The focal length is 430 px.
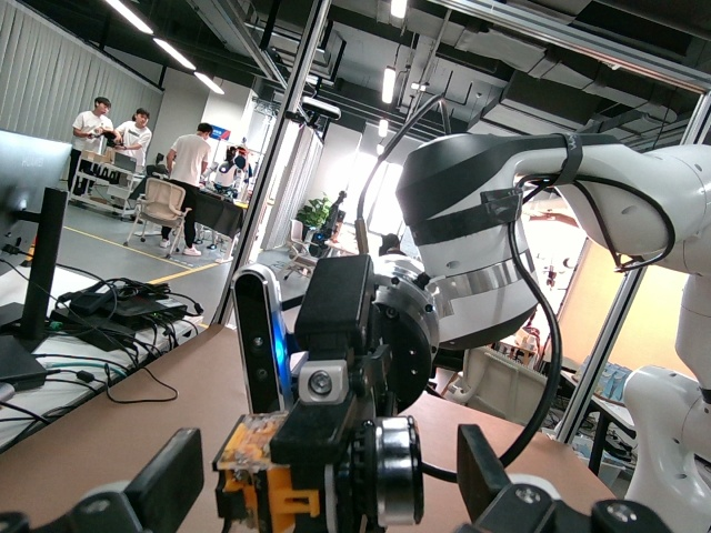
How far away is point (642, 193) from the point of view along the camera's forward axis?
0.416 metres

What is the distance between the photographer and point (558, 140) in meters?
0.395

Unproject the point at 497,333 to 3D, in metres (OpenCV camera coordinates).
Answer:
(0.120, 0.054, 0.375)

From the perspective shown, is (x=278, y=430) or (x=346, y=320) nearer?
(x=278, y=430)

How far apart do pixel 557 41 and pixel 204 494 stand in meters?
1.438

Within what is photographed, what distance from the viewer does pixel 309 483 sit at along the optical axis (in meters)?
0.153

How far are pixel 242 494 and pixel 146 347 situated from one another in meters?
1.057

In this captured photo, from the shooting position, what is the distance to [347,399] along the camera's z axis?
180 mm

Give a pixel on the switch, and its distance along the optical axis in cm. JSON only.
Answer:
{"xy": [258, 475], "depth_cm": 15.5}

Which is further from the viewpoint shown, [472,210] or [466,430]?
[472,210]

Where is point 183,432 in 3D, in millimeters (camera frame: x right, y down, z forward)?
(-59, 54, 144)

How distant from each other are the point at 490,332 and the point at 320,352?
0.727ft

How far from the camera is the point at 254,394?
0.218m

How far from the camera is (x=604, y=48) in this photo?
3.992ft

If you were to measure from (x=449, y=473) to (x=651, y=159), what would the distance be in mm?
365

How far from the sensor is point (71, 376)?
858 millimetres

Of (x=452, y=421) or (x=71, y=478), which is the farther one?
(x=452, y=421)

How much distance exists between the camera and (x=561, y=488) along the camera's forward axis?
108.7 cm
